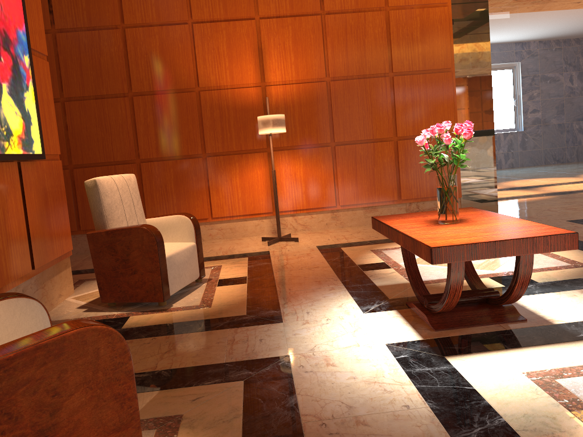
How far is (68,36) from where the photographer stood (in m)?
5.94

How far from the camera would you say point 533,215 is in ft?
20.0

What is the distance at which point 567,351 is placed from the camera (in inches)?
92.2

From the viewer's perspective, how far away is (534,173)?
1180 centimetres

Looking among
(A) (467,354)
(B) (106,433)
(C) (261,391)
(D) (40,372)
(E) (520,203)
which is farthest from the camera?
(E) (520,203)

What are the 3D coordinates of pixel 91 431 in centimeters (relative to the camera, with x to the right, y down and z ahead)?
(-57, 66, 143)

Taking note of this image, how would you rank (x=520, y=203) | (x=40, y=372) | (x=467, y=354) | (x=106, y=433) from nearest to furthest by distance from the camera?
(x=40, y=372) < (x=106, y=433) < (x=467, y=354) < (x=520, y=203)

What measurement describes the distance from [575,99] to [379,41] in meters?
10.6

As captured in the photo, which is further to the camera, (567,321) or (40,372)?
(567,321)

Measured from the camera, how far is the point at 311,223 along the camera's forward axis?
6428mm

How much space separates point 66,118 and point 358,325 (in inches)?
184

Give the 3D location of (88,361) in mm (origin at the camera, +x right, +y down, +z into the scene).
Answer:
(-571, 458, 1420)

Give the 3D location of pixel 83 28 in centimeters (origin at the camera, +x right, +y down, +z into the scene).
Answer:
(-246, -202, 597)

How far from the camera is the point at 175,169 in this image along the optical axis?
6.18m

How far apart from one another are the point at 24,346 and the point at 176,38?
5301 millimetres

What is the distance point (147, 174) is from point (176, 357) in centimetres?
384

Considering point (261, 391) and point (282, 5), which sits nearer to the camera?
point (261, 391)

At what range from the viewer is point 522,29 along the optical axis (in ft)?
40.2

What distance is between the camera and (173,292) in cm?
375

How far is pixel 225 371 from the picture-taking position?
8.05 feet

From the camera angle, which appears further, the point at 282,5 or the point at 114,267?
the point at 282,5

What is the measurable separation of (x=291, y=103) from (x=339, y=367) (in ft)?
14.2

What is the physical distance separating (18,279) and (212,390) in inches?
70.5
